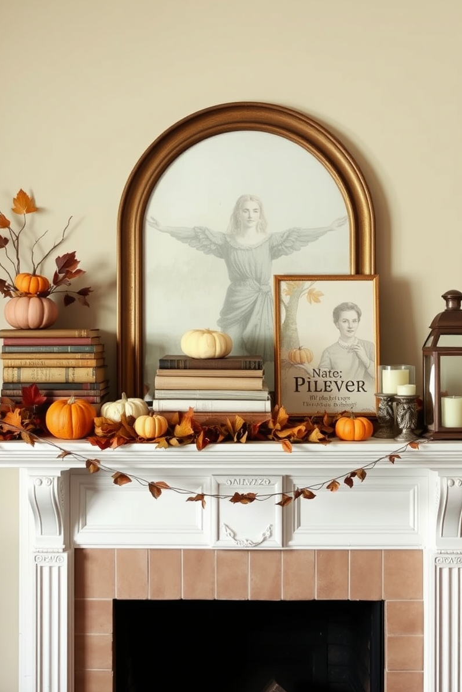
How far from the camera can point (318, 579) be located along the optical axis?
7.17 feet

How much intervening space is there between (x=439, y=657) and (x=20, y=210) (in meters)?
1.77

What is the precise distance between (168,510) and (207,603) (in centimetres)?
40

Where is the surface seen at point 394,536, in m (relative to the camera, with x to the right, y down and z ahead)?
(0.47, 0.54, 2.18)

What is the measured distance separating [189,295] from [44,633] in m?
1.05

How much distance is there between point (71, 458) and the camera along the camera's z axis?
205 cm

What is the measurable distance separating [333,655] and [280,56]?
1862mm

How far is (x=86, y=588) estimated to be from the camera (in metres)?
2.22

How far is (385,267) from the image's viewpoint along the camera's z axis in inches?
90.2

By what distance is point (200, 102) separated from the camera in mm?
2307

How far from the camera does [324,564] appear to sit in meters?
2.18

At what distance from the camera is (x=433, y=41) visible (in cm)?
229

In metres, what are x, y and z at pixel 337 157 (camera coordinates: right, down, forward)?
(0.32, -0.56, 2.28)

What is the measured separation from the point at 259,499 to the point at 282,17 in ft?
4.69

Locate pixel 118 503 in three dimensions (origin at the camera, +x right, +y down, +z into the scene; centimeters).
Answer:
(-32, 45, 220)

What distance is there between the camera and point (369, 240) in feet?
7.40

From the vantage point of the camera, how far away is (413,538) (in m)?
2.18

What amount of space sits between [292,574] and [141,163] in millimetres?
1279
